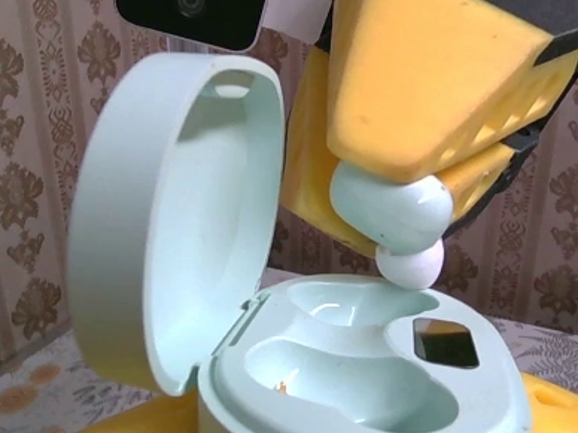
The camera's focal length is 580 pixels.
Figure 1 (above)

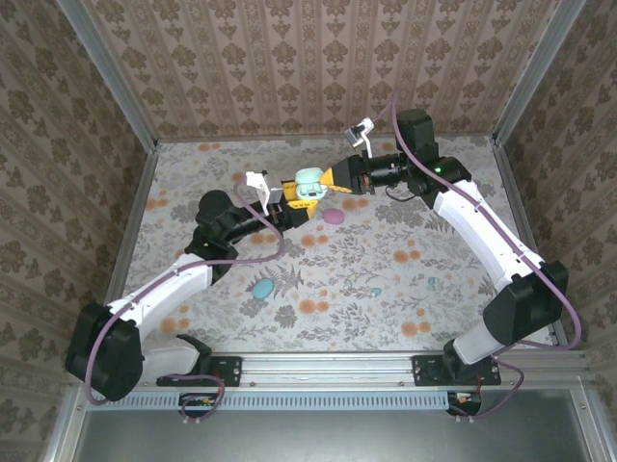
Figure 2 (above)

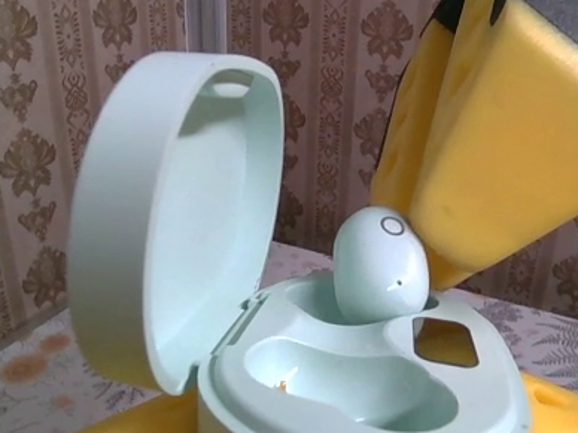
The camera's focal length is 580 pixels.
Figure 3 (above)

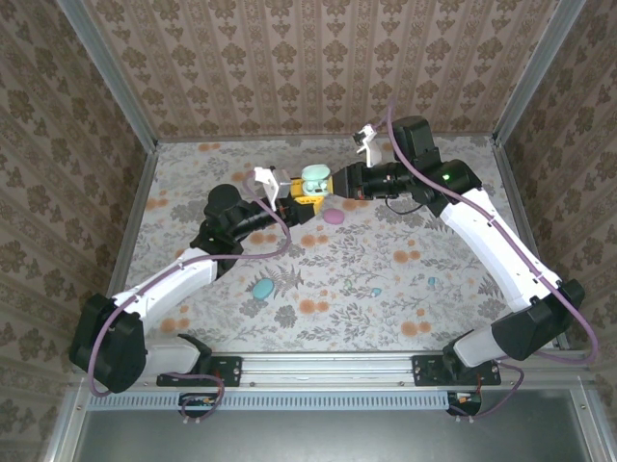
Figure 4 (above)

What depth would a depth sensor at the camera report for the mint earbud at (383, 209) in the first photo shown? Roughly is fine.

approx. 93 mm

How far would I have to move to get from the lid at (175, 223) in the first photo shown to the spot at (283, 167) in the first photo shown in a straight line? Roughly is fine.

approx. 60 mm

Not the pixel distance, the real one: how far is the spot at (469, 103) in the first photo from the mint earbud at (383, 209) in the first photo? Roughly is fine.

approx. 22 mm

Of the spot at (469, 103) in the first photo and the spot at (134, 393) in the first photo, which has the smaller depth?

the spot at (469, 103) in the first photo

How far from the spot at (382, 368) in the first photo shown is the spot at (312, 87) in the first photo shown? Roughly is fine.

approx. 77 mm

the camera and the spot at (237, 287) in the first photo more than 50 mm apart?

yes

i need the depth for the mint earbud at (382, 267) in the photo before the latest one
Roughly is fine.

approx. 87 mm

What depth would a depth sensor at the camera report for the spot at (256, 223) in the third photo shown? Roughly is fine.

approx. 105 mm

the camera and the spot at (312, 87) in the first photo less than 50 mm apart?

no

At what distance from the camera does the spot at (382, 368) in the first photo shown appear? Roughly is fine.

approx. 73 mm

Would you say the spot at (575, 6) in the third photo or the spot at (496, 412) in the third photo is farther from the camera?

the spot at (575, 6) in the third photo

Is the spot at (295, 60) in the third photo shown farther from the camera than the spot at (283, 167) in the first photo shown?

yes

